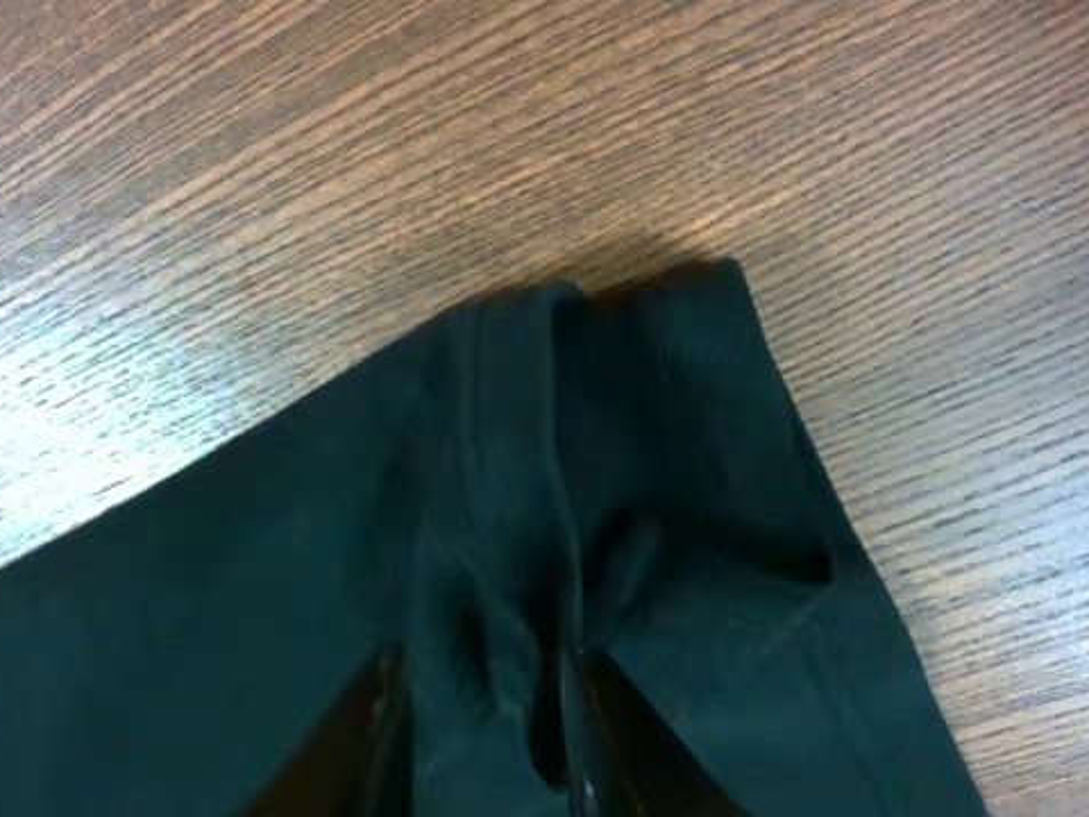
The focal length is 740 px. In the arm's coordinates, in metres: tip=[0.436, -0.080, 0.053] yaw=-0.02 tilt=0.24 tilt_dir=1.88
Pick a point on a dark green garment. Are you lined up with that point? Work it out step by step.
Dark green garment: at (547, 466)
Spot straight below the gripper: (524, 529)
Offset right in the image ≈ 0.004 m
Offset up in the image ≈ 0.013 m
Image right, in the arm's axes = (cos(yaw), sin(yaw)) = (cos(-0.02), sin(-0.02)) = (1.000, -0.020)
Image up, in the arm's axes = (-sin(yaw), cos(yaw)) = (0.020, 1.000)
Move = offset right × image right + offset up × image up = 0.004 × (1.000, -0.020) + 0.013 × (0.020, 1.000) = (0.004, 0.013) m
Target = tip + move = (0.436, -0.080) + (0.004, 0.013) = (0.440, -0.067) m
Distance to move = √(0.004² + 0.013²) = 0.014 m
Lined up (within 0.02 m)? 0.014 < 0.02, so yes
